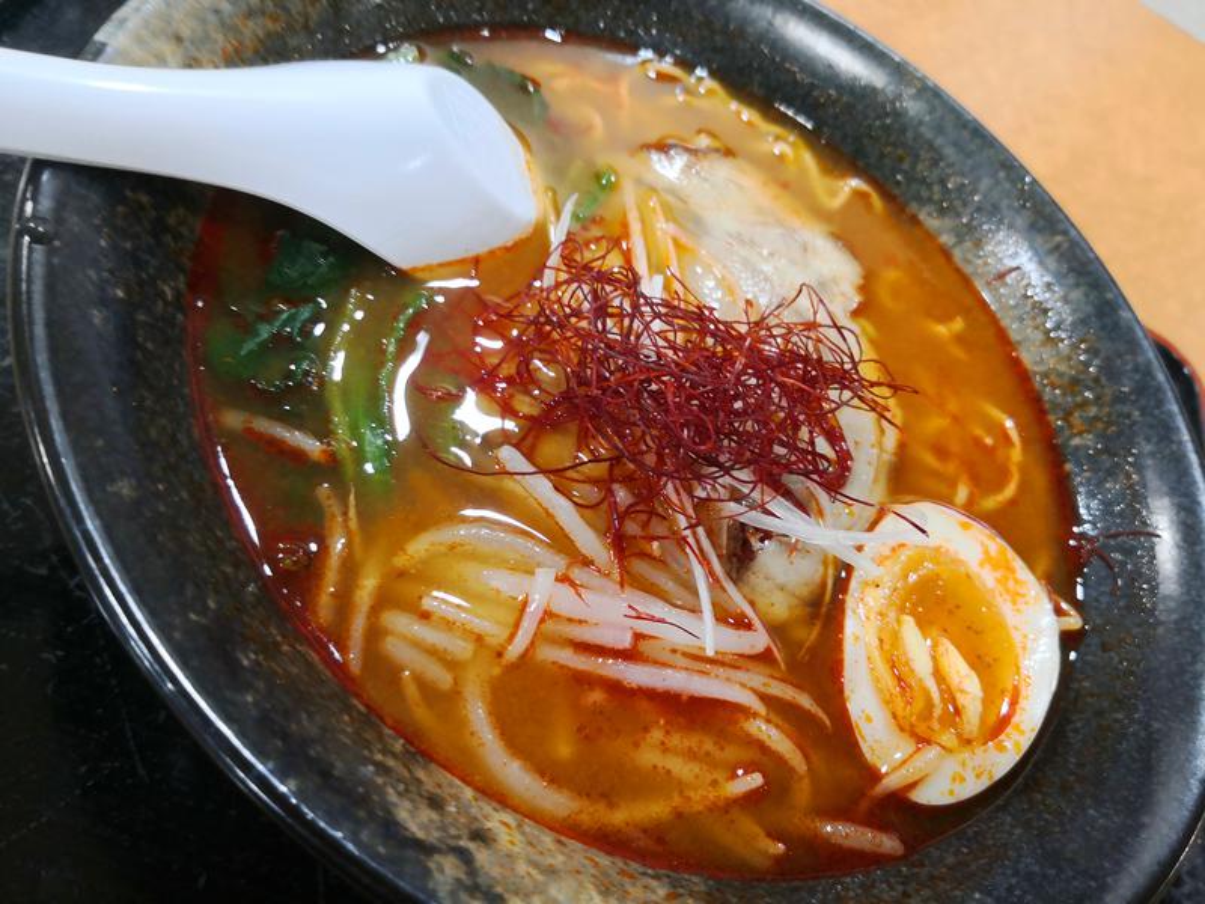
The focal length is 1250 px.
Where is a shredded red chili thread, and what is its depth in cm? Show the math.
Position in the image: (674, 384)
Endpoints: (478, 348), (884, 418)
Size in the image = sqrt((884 - 478)**2 + (418 - 348)**2) = 412 px
Actual size ~ 7.5 cm
Depth = focal length * actual size / size in the image = 1250 * 7.5 / 412 = 22.8 cm
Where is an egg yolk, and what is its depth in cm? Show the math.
Position in the image: (946, 651)
Endpoints: (921, 547), (970, 745)
Size in the image = sqrt((970 - 921)**2 + (745 - 547)**2) = 204 px
Actual size ~ 3.6 cm
Depth = focal length * actual size / size in the image = 1250 * 3.6 / 204 = 22.1 cm
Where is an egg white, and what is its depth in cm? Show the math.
Position in the image: (1017, 619)
Endpoints: (948, 803), (954, 511)
Size in the image = sqrt((954 - 948)**2 + (803 - 511)**2) = 292 px
Actual size ~ 5.1 cm
Depth = focal length * actual size / size in the image = 1250 * 5.1 / 292 = 21.8 cm
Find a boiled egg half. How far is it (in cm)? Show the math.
Position in the image: (945, 656)
Endpoints: (942, 505), (948, 800)
Size in the image = sqrt((948 - 942)**2 + (800 - 505)**2) = 295 px
Actual size ~ 5.2 cm
Depth = focal length * actual size / size in the image = 1250 * 5.2 / 295 = 22.0 cm
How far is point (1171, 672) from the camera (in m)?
0.21
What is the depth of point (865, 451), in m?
0.24
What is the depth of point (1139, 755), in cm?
20.6
